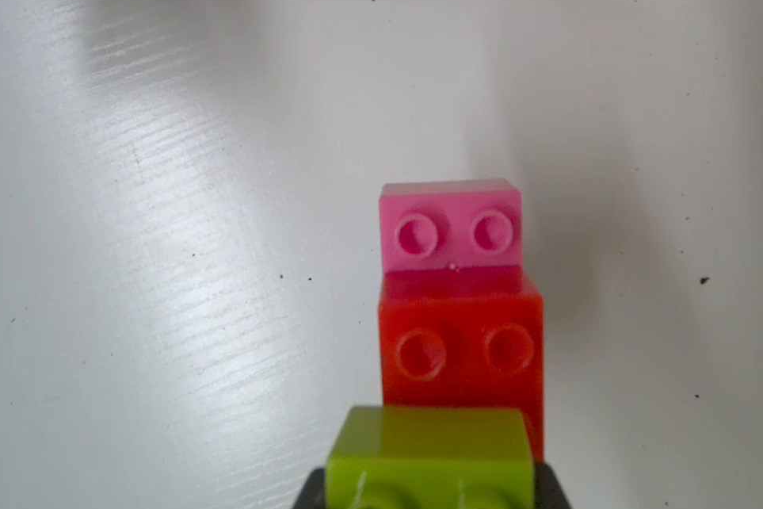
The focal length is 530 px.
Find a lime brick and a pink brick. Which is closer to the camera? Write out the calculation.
Lime brick: pixel (427, 472), depth: about 7.7 cm
Pink brick: pixel (453, 224), depth: about 10.7 cm
Compare the depths: 7.7 < 10.7
Closer to the camera: lime brick
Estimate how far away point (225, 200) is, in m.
0.21
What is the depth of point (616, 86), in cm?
21.4
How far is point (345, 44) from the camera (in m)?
0.21
